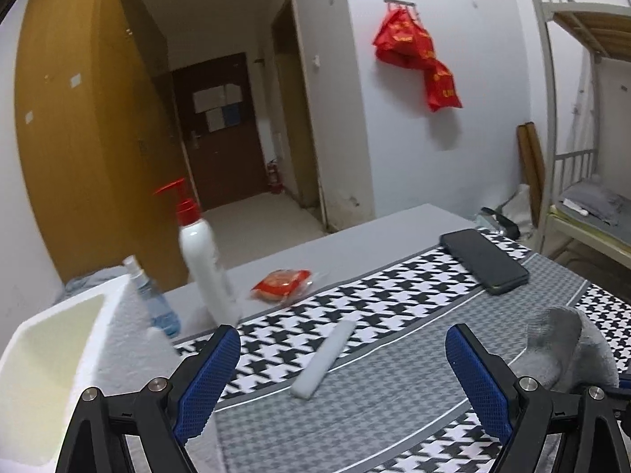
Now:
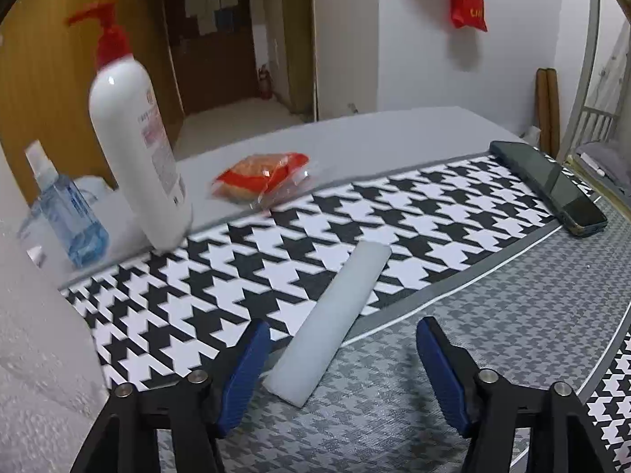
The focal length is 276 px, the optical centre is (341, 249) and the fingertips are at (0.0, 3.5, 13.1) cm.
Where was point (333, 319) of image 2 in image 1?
[324, 360]
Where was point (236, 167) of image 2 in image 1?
[266, 279]
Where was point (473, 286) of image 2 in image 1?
[404, 338]
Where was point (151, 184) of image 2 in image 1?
[221, 293]
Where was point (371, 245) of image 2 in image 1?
[345, 322]
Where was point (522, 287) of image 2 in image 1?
[438, 335]
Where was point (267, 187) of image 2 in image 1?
[287, 293]
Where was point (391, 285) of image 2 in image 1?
[355, 342]
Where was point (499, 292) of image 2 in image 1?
[421, 340]
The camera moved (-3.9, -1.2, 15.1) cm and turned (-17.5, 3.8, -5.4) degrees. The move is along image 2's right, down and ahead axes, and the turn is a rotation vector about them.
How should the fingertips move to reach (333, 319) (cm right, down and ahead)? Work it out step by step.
In image 1: (324, 360)
Lens distortion: too large to triangulate
Depth by eye: about 13.9 cm
Right of the camera = (x - centre x) * depth / focal length = (333 - 341) * 13.9 / 276 = -0.4 cm
Down from the camera = (y - centre y) * depth / focal length = (319 - 249) * 13.9 / 276 = 3.5 cm
Offset = (right, down, depth) - fingertips = (-0.4, 3.5, 13.9) - (0.0, 3.5, 13.1) = (-0.4, 0.0, 0.8) cm
Between the fingers? maybe
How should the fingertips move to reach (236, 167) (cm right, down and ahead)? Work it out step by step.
In image 1: (266, 279)
Lens distortion: too large to triangulate
Depth by eye: about 22.7 cm
Right of the camera: about -9.5 cm
Down from the camera: about -7.4 cm
Offset = (right, down, depth) - fingertips = (-9.5, -7.4, 22.7) - (0.0, 3.5, 13.1) = (-9.5, -10.9, 9.6) cm
Between the fingers? no
